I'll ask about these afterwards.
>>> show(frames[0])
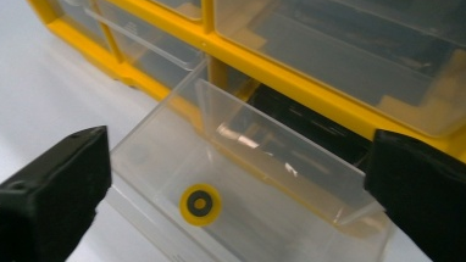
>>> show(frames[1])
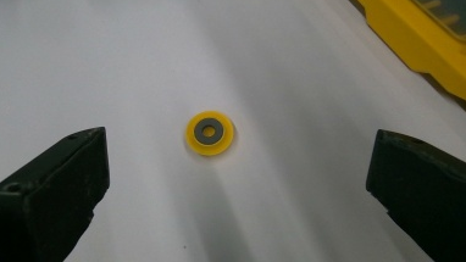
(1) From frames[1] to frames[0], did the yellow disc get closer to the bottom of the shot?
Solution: Yes
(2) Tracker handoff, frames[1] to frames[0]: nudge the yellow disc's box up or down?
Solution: Down
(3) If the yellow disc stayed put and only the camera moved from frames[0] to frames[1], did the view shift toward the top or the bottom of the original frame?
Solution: The bottom
